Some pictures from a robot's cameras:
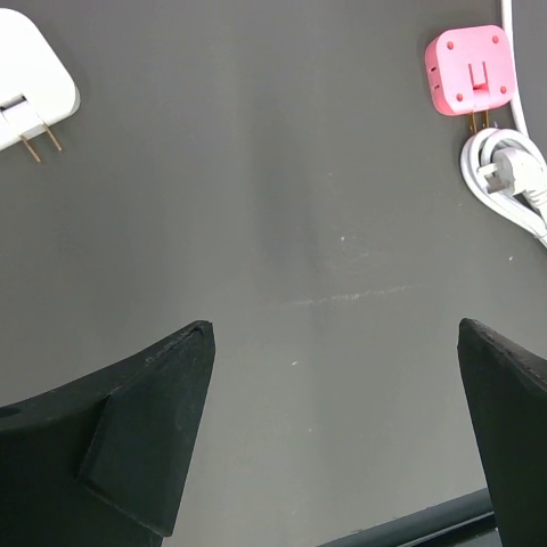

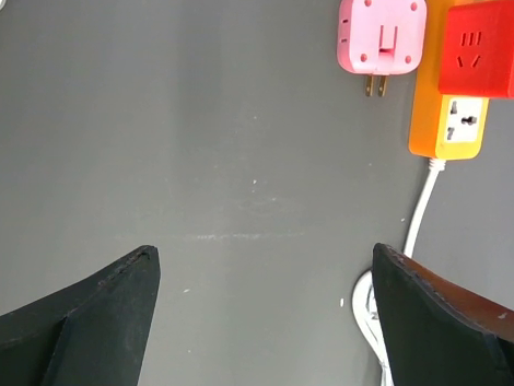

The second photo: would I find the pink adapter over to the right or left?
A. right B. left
A.
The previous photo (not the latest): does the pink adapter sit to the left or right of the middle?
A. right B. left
A.
